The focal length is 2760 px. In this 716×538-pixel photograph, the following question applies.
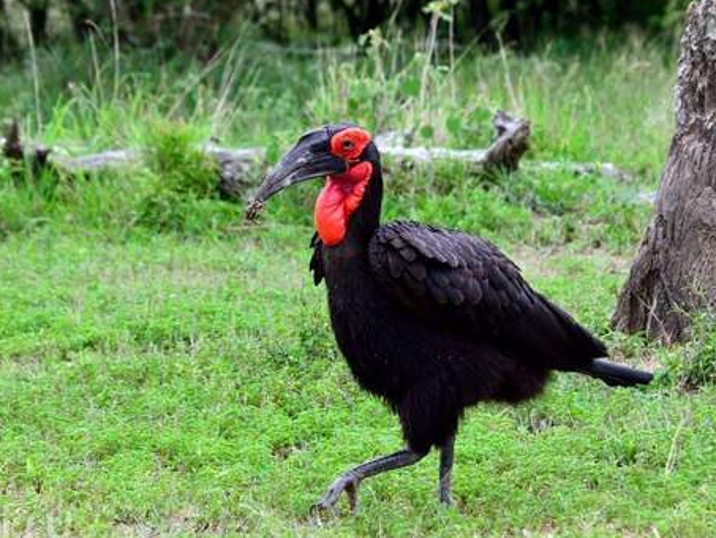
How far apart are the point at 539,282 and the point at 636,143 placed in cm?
482

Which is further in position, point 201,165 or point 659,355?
point 201,165

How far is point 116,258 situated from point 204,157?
66.3 inches

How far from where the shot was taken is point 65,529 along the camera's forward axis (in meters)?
8.37

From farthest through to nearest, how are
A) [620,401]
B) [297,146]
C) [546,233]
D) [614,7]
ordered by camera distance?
[614,7] > [546,233] > [620,401] > [297,146]

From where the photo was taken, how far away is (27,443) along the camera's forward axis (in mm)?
9818

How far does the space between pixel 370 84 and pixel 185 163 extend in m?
1.68

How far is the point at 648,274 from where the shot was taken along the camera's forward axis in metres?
11.7

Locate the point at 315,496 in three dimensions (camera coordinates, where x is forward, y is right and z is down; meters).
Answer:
(8.93, -0.14, 0.73)

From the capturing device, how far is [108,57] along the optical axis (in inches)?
1003

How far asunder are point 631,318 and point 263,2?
19.9m

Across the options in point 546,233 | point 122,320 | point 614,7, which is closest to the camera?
point 122,320

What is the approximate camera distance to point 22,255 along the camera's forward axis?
15.2m

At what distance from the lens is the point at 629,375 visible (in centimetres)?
933

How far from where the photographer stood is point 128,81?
2405cm

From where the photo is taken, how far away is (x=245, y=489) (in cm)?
901

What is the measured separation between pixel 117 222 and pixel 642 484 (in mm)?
7640

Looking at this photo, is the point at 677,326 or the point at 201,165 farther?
the point at 201,165

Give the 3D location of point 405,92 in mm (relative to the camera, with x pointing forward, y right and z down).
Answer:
(17950, 309, -1148)

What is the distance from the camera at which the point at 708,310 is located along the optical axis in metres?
11.3

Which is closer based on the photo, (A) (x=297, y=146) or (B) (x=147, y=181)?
(A) (x=297, y=146)

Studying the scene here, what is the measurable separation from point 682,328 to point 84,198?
5.75 m

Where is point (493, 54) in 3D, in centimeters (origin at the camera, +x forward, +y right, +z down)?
(2639, 130, -205)
